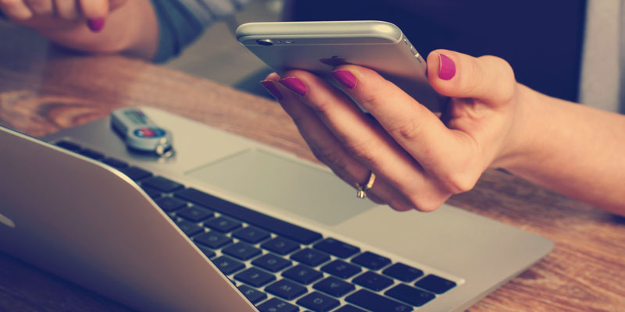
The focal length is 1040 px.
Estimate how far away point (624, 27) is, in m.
0.764
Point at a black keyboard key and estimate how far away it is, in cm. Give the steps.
Location: (251, 217)
Edge pixels: (177, 192), (319, 239)
Apparent span = sqrt((319 - 177)**2 + (239 - 192)**2) = 150 px
Real span ~ 7.4 cm
Depth = focal length * real span / apparent span = 1040 * 7.4 / 150 = 51.3 cm
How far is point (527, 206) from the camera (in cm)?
59.5
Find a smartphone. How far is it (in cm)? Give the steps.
Location: (342, 50)
Edge pixels: (237, 30), (425, 69)
Apparent span = sqrt((425 - 237)**2 + (69 - 30)**2) = 192 px
Real span ~ 8.0 cm
Depth = focal length * real span / apparent span = 1040 * 8.0 / 192 = 43.3 cm
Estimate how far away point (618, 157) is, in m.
0.600
